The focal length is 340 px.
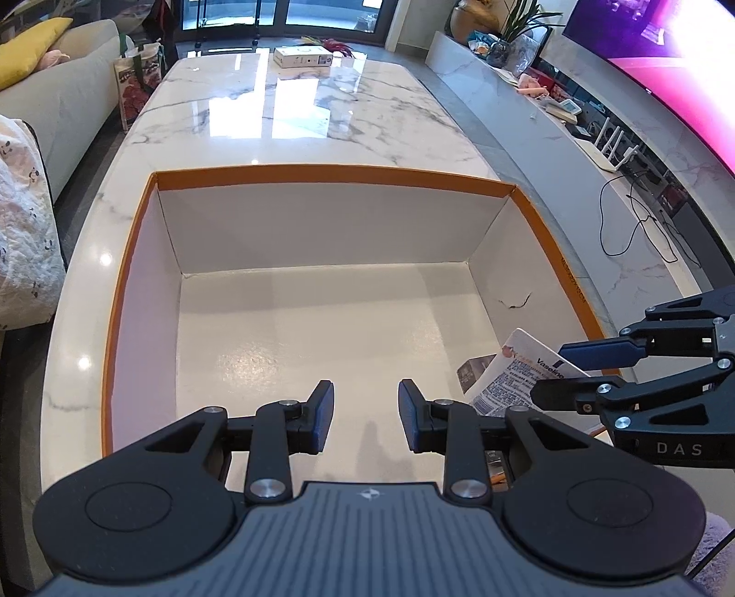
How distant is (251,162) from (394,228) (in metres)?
0.231

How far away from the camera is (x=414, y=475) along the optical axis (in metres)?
0.239

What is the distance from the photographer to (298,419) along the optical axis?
0.100m

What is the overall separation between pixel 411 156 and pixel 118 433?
19.50 inches

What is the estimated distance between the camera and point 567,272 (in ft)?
0.775

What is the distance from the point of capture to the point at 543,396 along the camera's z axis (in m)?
0.166

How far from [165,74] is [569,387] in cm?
164.4

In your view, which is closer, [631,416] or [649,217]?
[631,416]

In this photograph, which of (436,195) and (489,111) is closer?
(436,195)

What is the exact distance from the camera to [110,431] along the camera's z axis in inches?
4.35

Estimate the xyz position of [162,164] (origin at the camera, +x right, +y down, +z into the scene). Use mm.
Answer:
(-272, -188, 365)

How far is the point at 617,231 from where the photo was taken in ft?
3.153

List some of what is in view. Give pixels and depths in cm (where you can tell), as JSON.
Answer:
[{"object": "screen", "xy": [679, 69]}, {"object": "marble table", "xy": [294, 105], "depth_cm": 50.3}]

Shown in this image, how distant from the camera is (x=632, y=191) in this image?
0.989 meters

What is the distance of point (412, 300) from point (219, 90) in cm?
53.8

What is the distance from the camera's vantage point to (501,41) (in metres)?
1.416

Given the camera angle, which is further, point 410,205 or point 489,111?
point 489,111

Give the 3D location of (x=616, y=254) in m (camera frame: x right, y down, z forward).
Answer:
(0.886, -0.187, 0.980)
